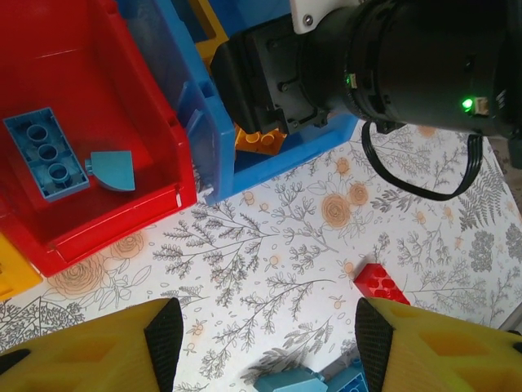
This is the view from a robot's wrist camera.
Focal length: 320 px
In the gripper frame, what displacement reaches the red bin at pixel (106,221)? 4.5 inches to the left, 1.6 inches down, 4.9 inches forward
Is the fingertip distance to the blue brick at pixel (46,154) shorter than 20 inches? yes
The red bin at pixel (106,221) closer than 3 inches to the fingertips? no
